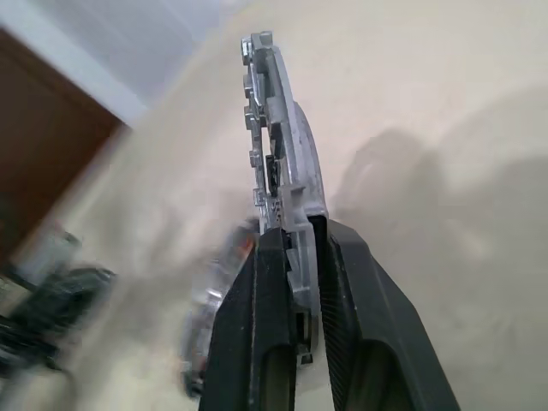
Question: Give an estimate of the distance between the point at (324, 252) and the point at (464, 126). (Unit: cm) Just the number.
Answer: 14.5

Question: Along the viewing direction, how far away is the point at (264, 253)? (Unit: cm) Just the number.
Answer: 7.7

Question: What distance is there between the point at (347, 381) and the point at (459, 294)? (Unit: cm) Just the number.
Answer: 8.9

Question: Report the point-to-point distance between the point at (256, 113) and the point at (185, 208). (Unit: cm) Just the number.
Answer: 23.4

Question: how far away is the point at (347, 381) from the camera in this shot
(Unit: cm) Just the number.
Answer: 6.5

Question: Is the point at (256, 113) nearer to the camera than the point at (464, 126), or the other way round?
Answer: point at (256, 113)

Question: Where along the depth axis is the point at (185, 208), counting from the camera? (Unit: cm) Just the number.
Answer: 34.1

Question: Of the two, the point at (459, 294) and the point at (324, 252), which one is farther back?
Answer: point at (459, 294)

